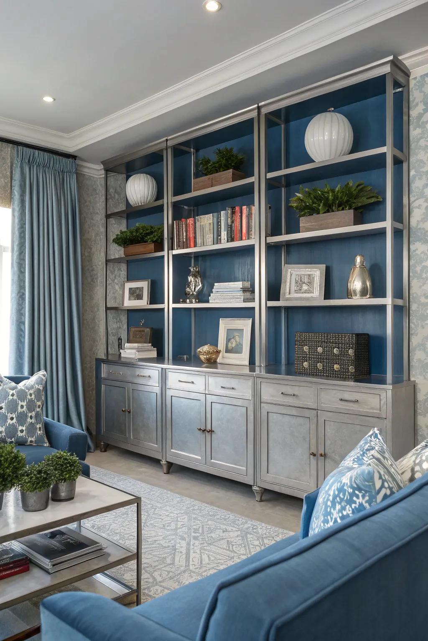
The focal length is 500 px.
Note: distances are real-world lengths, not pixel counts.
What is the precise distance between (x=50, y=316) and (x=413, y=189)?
3170mm

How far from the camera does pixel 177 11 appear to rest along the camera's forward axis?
9.05ft

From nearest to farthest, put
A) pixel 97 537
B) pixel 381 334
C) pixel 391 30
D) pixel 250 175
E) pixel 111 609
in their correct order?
pixel 111 609, pixel 97 537, pixel 391 30, pixel 381 334, pixel 250 175

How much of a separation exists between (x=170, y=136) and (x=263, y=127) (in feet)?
3.41

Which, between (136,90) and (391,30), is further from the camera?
(136,90)

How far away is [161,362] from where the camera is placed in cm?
414

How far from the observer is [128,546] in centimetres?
256

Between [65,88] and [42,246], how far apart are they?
4.50 feet

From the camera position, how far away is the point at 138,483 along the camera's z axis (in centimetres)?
369

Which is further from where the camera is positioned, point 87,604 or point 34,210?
point 34,210

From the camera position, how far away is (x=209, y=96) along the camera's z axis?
3570 mm

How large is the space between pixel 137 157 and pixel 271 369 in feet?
7.63

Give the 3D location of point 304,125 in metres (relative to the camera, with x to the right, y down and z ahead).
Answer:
(0.65, -1.41, 3.61)

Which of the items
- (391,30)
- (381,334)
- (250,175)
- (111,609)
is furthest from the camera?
(250,175)

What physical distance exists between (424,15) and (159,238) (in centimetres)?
251

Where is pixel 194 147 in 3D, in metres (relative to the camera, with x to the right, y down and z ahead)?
(-0.17, -1.48, 4.27)

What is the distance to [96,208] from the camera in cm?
511

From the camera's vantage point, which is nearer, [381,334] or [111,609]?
[111,609]

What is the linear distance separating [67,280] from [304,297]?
93.3 inches

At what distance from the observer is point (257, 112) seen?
11.6 ft

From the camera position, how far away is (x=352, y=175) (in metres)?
3.39

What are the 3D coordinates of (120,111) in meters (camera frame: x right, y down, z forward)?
(-0.77, -1.72, 4.12)

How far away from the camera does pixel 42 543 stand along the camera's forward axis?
6.63 feet
